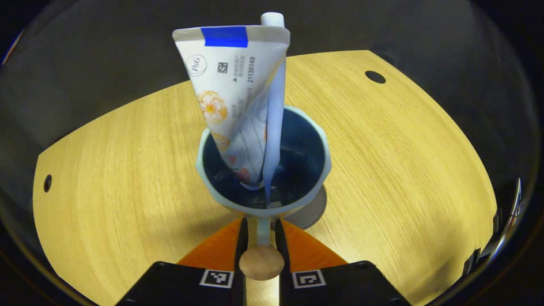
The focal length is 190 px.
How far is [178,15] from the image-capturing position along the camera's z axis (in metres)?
0.165

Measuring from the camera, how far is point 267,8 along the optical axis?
0.205 m

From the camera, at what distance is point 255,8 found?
200 mm

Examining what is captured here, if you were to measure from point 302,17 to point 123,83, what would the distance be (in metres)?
0.352

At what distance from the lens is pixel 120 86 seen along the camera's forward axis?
0.230m

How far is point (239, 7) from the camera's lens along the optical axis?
0.624 feet

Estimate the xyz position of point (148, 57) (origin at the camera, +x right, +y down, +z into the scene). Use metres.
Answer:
(-0.197, -0.175, 0.211)

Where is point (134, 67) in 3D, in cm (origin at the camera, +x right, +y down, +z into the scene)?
(-22.8, -16.2, 21.2)

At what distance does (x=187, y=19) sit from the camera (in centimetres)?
17.8

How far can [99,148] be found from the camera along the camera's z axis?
224mm

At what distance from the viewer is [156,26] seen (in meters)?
0.164

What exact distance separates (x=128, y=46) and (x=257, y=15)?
0.697ft

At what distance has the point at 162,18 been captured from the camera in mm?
157

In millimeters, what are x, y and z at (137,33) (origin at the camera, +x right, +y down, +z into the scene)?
(-193, -198, 157)
